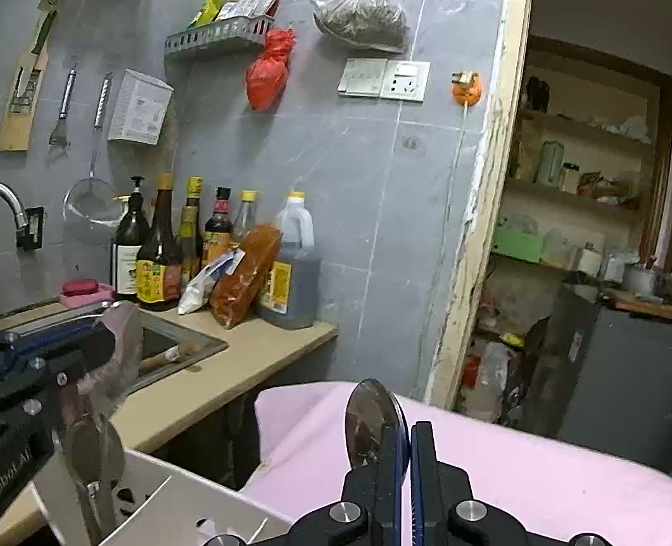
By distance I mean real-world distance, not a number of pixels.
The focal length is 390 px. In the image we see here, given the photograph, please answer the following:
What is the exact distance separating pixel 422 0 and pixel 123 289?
850 millimetres

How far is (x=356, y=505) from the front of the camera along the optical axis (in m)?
0.072

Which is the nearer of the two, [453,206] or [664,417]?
[453,206]

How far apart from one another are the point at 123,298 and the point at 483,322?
5.544 ft

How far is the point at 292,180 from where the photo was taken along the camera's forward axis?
0.802m

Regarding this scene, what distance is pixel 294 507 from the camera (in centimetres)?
28.8

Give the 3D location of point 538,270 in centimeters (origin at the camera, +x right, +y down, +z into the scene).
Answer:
(102.5, -4.0, 180.0)

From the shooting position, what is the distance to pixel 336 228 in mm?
774

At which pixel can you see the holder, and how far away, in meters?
(168,510), 0.152 meters

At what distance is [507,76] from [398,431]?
28.69 inches

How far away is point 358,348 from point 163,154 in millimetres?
688

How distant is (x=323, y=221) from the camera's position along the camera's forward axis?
78.3 cm

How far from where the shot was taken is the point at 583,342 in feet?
3.092

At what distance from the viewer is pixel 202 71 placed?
888 mm

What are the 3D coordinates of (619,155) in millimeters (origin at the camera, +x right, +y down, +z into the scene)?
(1447, -699, 1598)

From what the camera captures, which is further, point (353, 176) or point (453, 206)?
point (353, 176)

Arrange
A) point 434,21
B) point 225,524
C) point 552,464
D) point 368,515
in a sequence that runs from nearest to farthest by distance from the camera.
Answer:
point 368,515 < point 225,524 < point 552,464 < point 434,21

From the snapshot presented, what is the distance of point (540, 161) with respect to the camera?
173.0 centimetres
